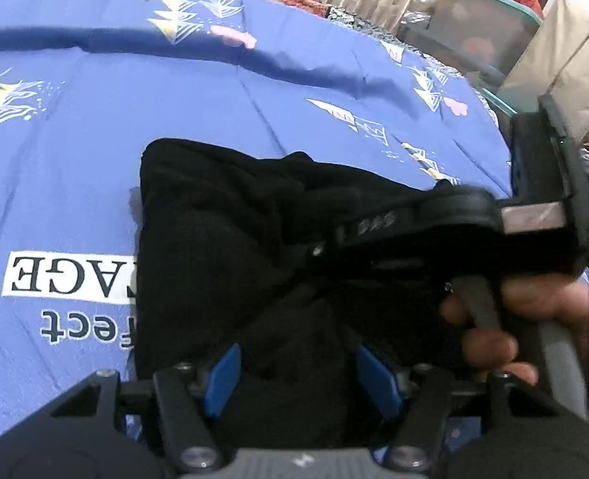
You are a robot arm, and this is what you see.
What distance is the blue printed bedsheet at <33, 169> from the camera at, in cm? Answer in JSON. Answer: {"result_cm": 21.2}
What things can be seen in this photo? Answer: There is a folded black cloth on a blue printed sheet, a hand holding a black and grey device, a gripper with blue-tipped fingers, and a clear plastic container in the background.
Which one is closer up, the spot at pixel <88, 289> or the spot at pixel <543, 82>? Answer in JSON. Answer: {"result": "spot at pixel <88, 289>"}
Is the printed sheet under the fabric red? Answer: No, the sheet is blue.
Work out how far the spot at pixel <91, 365> is from the camera's viewpoint. (Unit: cm) Answer in JSON. Answer: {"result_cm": 13.9}
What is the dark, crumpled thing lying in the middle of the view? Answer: It is a piece of black fabric that looks like a folded garment.
Depth order question: does the spot at pixel <242, 338> come after the spot at pixel <98, 195> going away from the camera? Answer in JSON. Answer: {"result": false}
